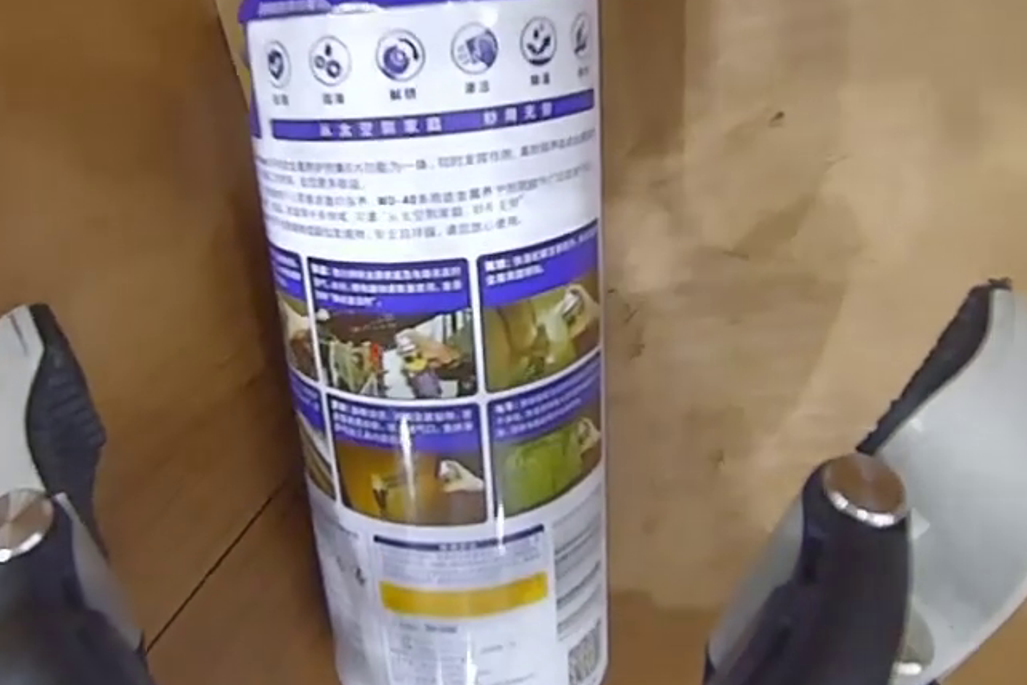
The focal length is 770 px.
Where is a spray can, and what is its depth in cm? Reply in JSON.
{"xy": [429, 284], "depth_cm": 12.1}
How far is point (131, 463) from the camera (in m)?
0.137
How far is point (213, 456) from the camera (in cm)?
15.9
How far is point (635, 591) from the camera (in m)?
0.208
